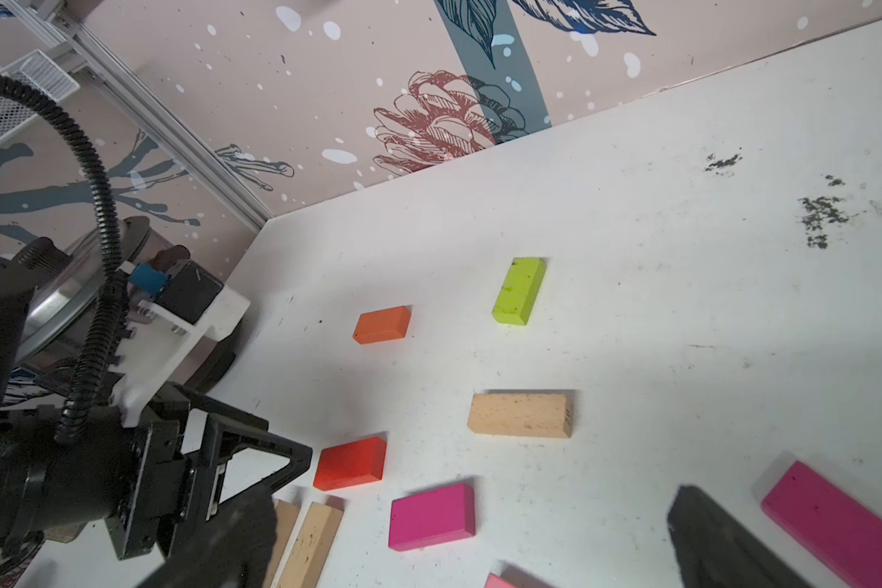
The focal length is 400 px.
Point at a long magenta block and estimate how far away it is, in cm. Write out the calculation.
Pixel: (858, 555)
Opposite edges: (837, 575), (881, 518)
Size in the image = √((881 − 837)² + (575 − 518)²) = 72 px
True size ≈ 3.0 cm
Distance from the camera = focal length × true size ÷ size in the image = 400 × 3.0 ÷ 72 = 16.7 cm
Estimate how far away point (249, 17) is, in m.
0.56
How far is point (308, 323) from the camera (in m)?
0.52
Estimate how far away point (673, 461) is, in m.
0.24
